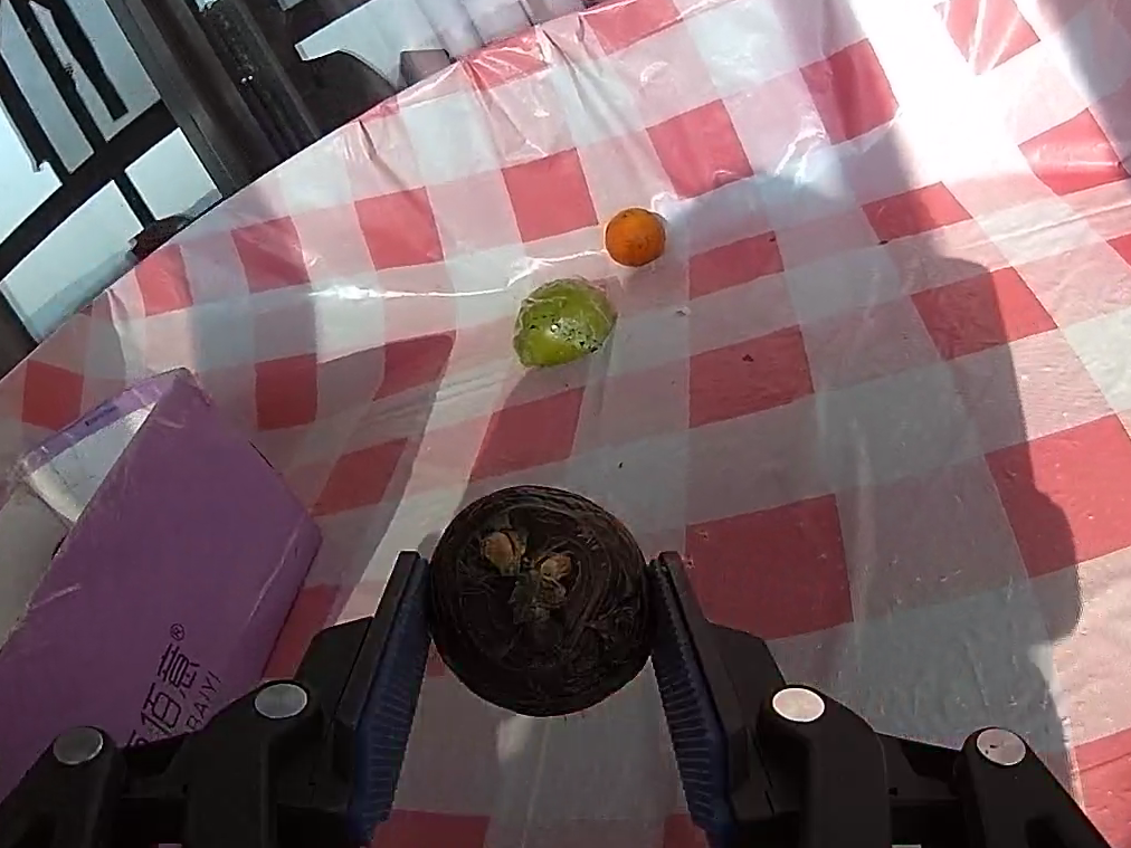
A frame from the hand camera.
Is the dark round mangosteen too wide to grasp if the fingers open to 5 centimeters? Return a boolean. False
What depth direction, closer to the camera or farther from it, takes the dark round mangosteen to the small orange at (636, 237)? farther
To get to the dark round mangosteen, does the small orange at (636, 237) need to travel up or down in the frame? down
